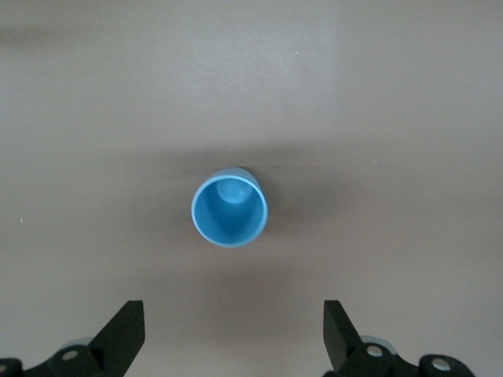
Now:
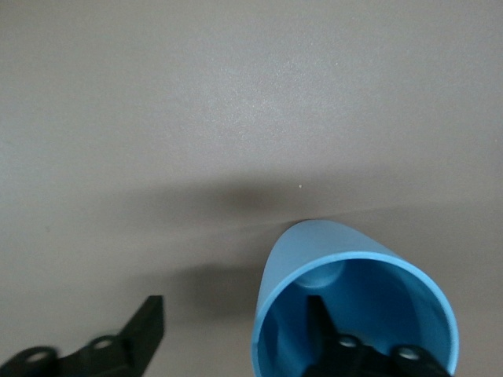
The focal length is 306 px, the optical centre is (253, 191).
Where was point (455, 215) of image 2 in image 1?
[309, 171]
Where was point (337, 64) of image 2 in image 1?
[252, 86]
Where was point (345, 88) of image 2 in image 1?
[256, 99]
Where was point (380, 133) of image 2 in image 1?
[273, 124]
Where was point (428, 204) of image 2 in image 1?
[296, 164]
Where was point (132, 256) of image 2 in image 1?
[138, 179]
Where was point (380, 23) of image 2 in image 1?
[275, 67]
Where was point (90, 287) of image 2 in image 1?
[114, 195]
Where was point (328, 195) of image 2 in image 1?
[244, 155]
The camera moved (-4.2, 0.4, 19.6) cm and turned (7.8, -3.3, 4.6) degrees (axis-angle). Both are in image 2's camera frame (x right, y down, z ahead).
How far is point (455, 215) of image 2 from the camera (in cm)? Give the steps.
In image 1: (309, 171)
Lens distortion: small
Corrected for the turn = (309, 171) rotated by (-7.8, 3.3, -4.6) degrees = (327, 207)
Parallax in x = 327 - 455 = -128 px
Pixels from centre = 327 - 253 = 74 px
Depth = (focal length · move right - pixels from centre · move ahead) / parallax = (306 · (-4.2) - 74 · 19.6) / (-128) = (-1285.2 - 1450.4) / (-128) = -2735.6 / (-128) = 21.4 cm
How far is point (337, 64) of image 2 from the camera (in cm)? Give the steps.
In image 1: (252, 86)
Lens distortion: small
Corrected for the turn = (252, 86) rotated by (-7.8, 3.3, -4.6) degrees = (263, 130)
Parallax in x = 263 - 337 = -74 px
Pixels from centre = 263 - 253 = 10 px
Depth = (focal length · move right - pixels from centre · move ahead) / parallax = (306 · (-4.2) - 10 · 19.6) / (-74) = (-1285.2 - 196) / (-74) = -1481.2 / (-74) = 20.0 cm
